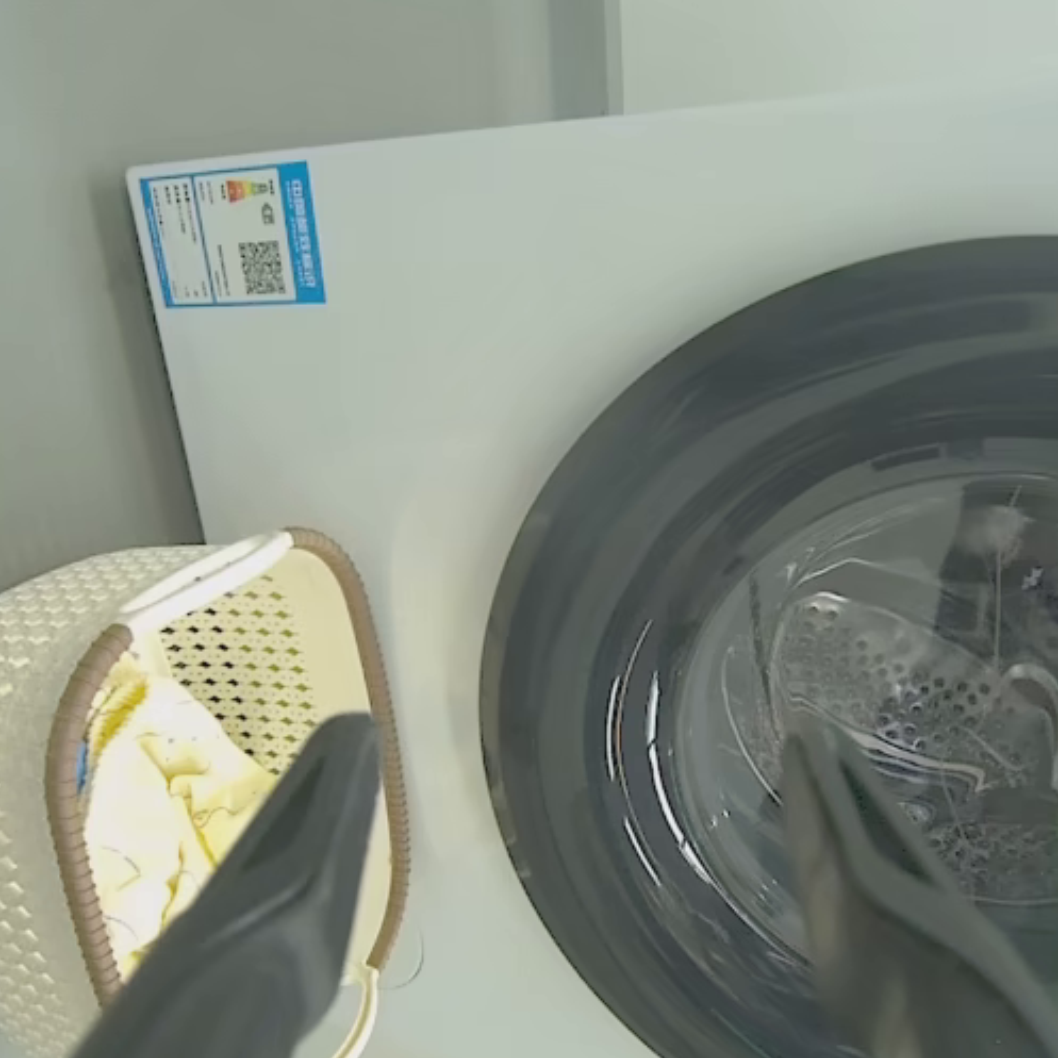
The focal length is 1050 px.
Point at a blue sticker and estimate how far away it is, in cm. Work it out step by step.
Position in the image: (233, 239)
Endpoints: (225, 168), (238, 306)
Apparent size = √((238 - 225)² + (306 - 168)²) = 139 px
Real size ≈ 6.2 cm
Depth = focal length × real size / apparent size = 1050 × 6.2 / 139 = 46.8 cm
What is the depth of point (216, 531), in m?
0.560
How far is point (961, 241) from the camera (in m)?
0.396
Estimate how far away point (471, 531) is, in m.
0.516
